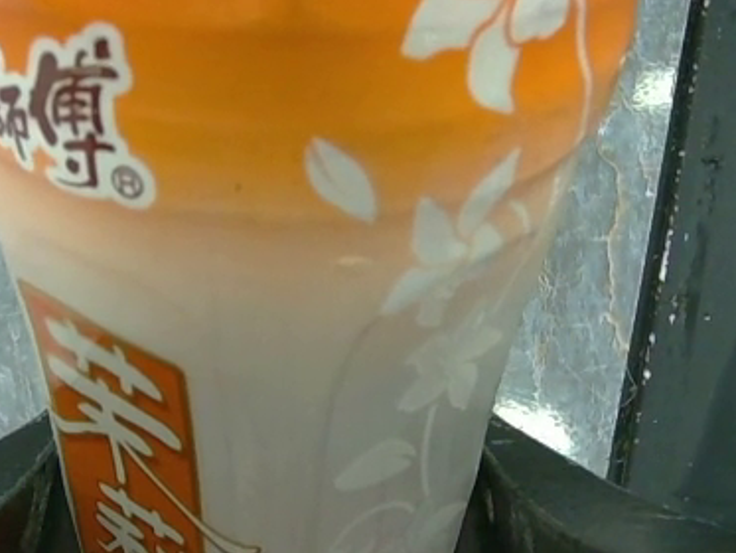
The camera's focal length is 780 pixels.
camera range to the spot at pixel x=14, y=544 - 7.6 centimetres
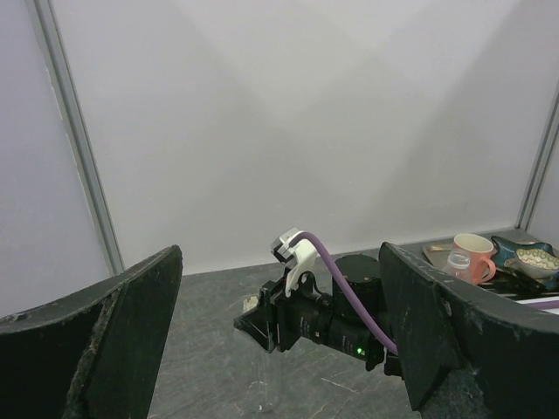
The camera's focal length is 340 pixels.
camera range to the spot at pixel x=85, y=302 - 8.4 centimetres
